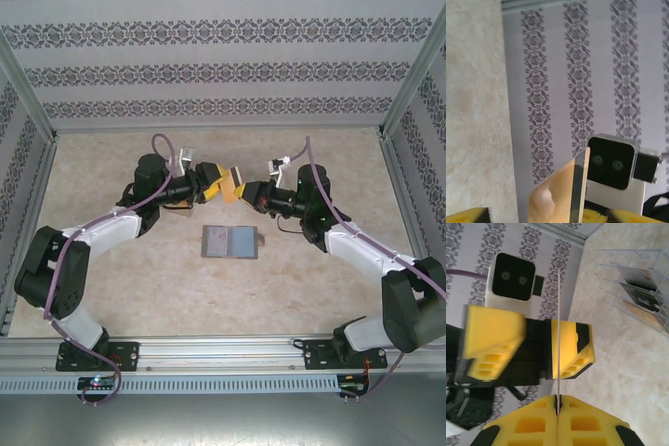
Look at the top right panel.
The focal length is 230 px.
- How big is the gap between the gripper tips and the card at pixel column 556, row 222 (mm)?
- 7 millimeters
